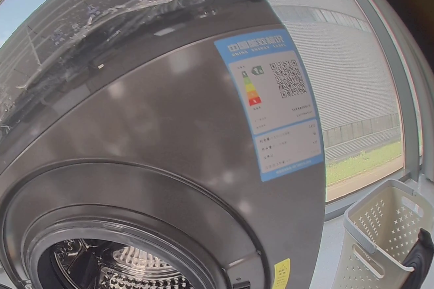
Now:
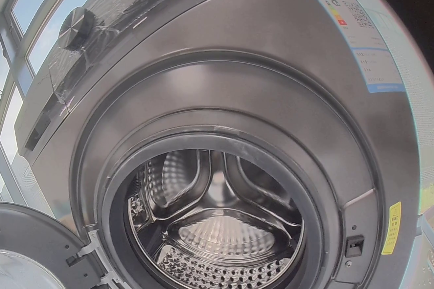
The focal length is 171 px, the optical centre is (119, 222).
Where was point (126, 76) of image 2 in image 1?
[24, 173]
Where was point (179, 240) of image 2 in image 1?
[113, 262]
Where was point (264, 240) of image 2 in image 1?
hidden
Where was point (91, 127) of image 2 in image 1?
[4, 209]
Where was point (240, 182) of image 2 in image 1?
hidden
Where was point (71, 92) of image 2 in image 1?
out of view
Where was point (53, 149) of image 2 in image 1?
out of view
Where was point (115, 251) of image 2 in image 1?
out of view
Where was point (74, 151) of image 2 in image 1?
out of view
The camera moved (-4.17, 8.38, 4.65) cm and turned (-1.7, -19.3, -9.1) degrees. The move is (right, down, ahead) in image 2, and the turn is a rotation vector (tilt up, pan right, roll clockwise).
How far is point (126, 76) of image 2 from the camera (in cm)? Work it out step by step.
Same point in image 1: (24, 173)
Lens distortion: too large to triangulate
Estimated depth ≈ 14.5 cm
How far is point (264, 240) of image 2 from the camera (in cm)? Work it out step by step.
Same point in image 1: hidden, so can't triangulate
Estimated depth ≈ 39.4 cm
